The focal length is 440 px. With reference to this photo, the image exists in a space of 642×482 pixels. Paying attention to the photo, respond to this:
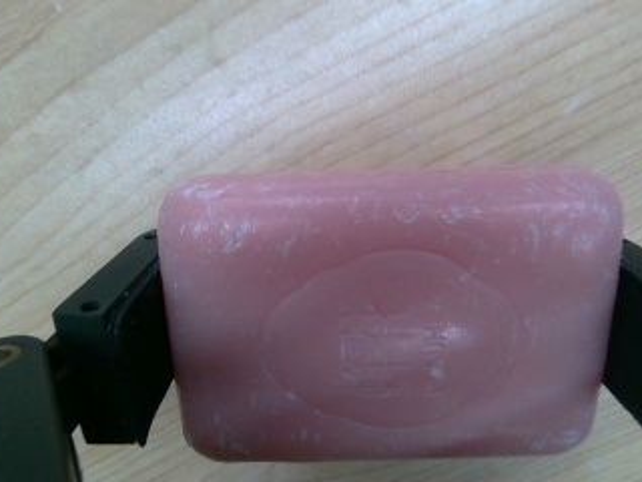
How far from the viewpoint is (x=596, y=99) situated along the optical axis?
4.23 inches

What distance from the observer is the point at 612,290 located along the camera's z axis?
7.2cm

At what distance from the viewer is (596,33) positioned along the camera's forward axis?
105 mm

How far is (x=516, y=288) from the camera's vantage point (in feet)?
0.23

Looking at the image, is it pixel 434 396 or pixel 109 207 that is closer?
pixel 434 396

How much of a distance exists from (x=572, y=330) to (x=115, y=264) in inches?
3.23

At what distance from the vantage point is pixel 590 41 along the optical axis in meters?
0.10

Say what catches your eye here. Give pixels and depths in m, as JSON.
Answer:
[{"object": "wooden table", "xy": [307, 91], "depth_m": 0.108}]

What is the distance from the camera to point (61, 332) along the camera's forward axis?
2.65 inches

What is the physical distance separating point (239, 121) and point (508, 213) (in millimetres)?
70

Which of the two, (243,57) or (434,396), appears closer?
(434,396)

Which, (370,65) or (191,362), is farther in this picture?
(370,65)

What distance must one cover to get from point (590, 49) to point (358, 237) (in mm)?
85

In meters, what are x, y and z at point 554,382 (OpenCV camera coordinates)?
(0.041, 0.025, 0.075)

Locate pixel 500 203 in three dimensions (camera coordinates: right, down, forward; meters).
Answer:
(0.028, -0.006, 0.067)

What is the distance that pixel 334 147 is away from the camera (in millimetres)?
110

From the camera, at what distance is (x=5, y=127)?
110 mm

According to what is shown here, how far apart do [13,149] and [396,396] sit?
4.33 inches
